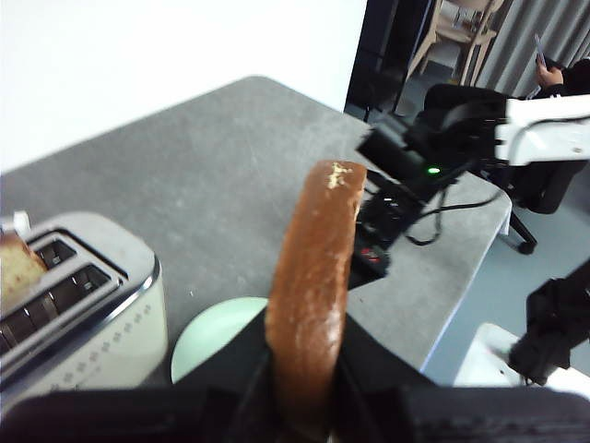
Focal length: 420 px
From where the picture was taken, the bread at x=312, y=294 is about 8.4 cm away.
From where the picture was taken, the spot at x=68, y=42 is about 74.9 cm away.
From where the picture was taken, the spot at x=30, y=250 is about 41.4 cm away.
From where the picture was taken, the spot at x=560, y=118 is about 47.0 cm away.
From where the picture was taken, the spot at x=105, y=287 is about 41.6 cm away.
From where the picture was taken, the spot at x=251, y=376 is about 8.2 cm away.
